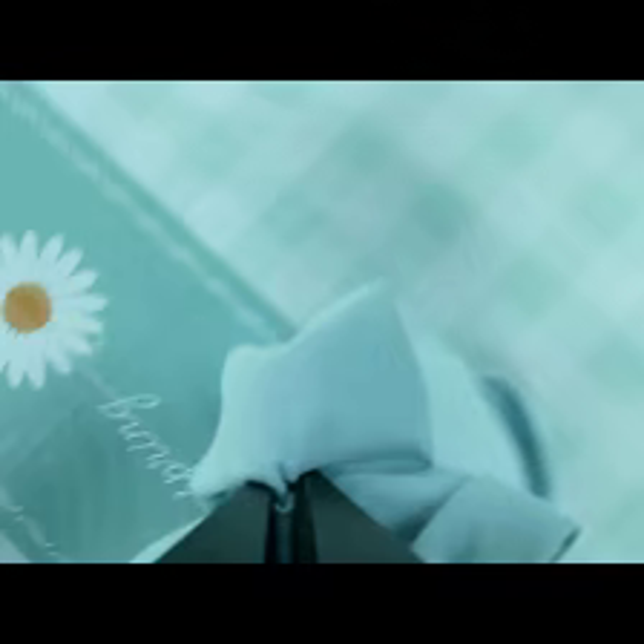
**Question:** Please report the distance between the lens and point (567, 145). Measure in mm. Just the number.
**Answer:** 463

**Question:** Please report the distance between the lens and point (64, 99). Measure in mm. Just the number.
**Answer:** 518

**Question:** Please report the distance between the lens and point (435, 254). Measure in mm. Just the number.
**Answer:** 468

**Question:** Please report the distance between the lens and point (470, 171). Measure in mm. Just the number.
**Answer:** 471

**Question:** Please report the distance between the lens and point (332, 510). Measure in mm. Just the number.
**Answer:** 159

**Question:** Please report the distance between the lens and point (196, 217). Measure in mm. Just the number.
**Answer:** 496

